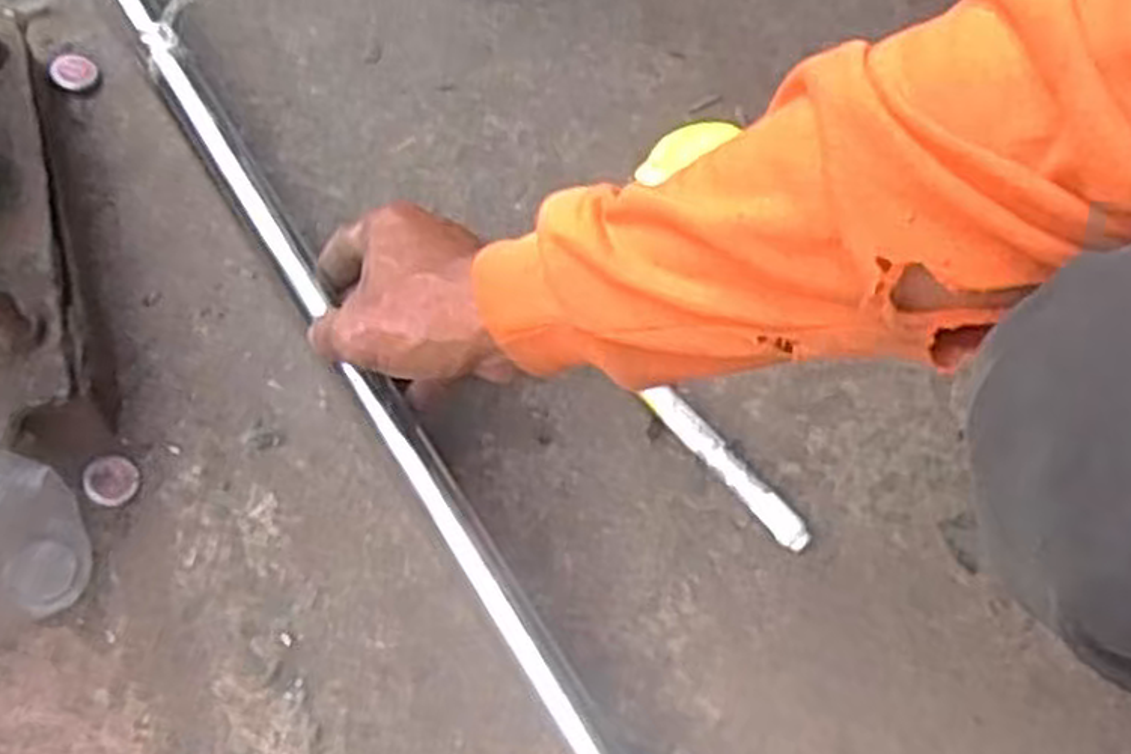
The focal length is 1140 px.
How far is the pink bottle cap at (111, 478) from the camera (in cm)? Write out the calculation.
Endpoints: (81, 482), (141, 482)
True span ≈ 2.9 cm
Span in pixels = 141 - 81 = 60 px
Depth = focal length × true span / span in pixels = 1140 × 2.9 / 60 = 55.1 cm
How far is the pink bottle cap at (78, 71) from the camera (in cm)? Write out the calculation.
Endpoints: (47, 73), (101, 73)
True span ≈ 3.0 cm
Span in pixels = 101 - 47 = 54 px
Depth = focal length × true span / span in pixels = 1140 × 3.0 / 54 = 63.3 cm
